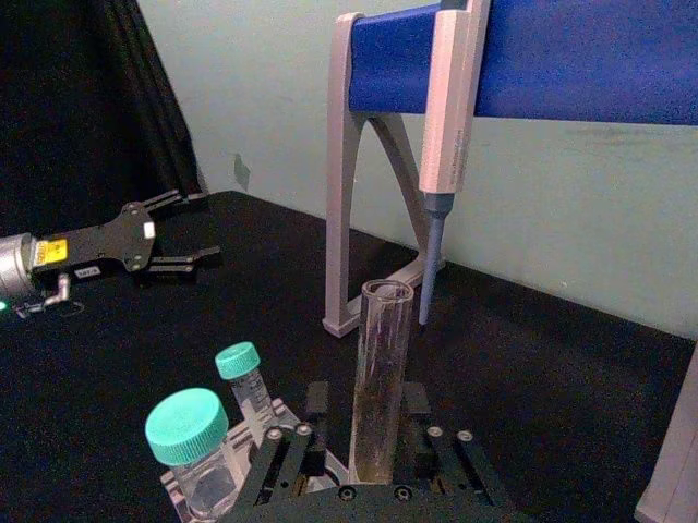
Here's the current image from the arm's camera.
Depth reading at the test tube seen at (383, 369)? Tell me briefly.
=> Roughly 14.6 cm.
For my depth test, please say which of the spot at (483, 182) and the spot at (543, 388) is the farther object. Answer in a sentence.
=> The farther one is the spot at (483, 182).
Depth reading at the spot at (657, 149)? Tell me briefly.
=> Somewhere near 31.2 cm.
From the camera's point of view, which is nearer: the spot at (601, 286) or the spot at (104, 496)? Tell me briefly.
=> The spot at (104, 496).
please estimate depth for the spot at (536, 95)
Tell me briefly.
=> Roughly 23.4 cm from the viewpoint.
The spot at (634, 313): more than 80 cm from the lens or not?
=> no
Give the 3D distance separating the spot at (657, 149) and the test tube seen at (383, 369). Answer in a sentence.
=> It comes to 29.7 cm.
